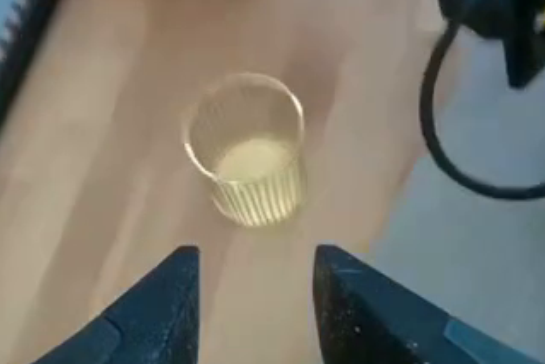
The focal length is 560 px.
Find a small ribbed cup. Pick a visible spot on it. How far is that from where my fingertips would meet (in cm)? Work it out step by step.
Where the fingertips would meet: pixel (254, 267), depth: about 11.0 cm
Small ribbed cup: pixel (245, 120), depth: about 43.7 cm
Forward = object depth - fingertip depth = 43.7 - 11.0 = 32.7 cm
Right of the fingertips: about 2.3 cm
Down from the fingertips: about -5.8 cm
Distance = sqrt(forward^2 + right^2 + down^2) = sqrt(32.7^2 + 2.3^2 + (-5.8)^2) = 33.3 cm
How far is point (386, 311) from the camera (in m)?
0.075
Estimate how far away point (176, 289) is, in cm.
8.3
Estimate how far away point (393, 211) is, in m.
0.430
